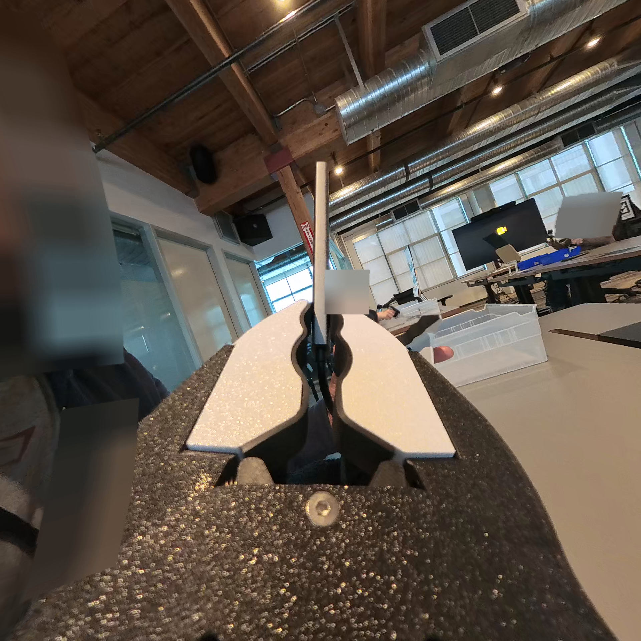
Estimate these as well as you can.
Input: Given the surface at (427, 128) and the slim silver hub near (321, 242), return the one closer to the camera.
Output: The slim silver hub near (321, 242).
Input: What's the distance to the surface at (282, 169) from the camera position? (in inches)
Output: Roughly 127.2in.
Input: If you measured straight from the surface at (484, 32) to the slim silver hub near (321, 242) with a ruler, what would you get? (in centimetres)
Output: Roughly 313.6cm.
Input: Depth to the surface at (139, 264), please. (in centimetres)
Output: Roughly 255.7cm.
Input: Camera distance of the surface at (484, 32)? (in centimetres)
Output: Roughly 205.2cm.
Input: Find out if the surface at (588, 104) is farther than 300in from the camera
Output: No.
